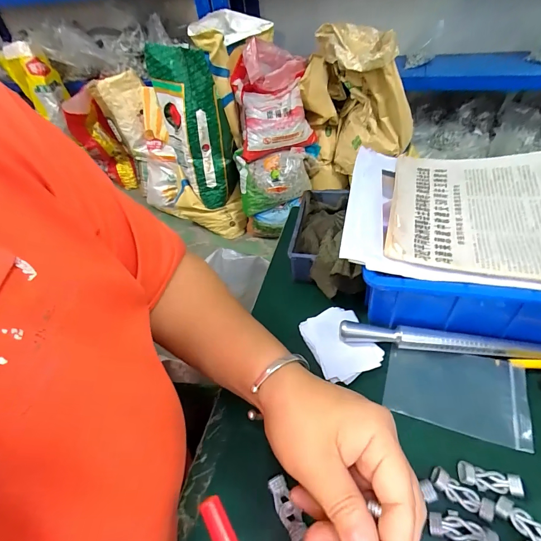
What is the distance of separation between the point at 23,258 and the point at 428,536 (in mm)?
322

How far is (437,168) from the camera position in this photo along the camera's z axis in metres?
0.41

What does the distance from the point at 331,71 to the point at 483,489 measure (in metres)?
1.40

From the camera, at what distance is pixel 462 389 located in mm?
323

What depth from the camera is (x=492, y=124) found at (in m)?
1.45

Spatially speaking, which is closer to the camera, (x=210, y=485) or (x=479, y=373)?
(x=210, y=485)

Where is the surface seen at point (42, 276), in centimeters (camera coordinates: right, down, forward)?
(-10.8, 0.3, 15.9)

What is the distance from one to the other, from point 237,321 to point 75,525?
14.9 centimetres

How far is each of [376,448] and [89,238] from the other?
19.8 cm

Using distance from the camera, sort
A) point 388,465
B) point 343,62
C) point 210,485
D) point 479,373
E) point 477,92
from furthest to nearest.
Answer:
point 477,92, point 343,62, point 479,373, point 210,485, point 388,465

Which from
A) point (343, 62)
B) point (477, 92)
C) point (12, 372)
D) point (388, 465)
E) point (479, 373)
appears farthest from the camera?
point (477, 92)

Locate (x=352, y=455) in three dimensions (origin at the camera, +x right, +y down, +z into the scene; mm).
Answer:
(46, 103, 187)

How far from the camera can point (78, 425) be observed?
0.16 meters

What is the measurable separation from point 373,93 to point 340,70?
0.501 ft

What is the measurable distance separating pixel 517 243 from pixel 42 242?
0.38m

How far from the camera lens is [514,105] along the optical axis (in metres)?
1.37

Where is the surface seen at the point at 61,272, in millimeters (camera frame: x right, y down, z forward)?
(-105, 0, 168)

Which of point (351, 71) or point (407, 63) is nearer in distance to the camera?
point (351, 71)

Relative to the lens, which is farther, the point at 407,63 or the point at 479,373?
the point at 407,63

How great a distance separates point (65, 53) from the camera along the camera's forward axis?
7.164 feet

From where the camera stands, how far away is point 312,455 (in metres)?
0.19

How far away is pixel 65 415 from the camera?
0.521ft

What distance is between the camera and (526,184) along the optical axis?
354mm
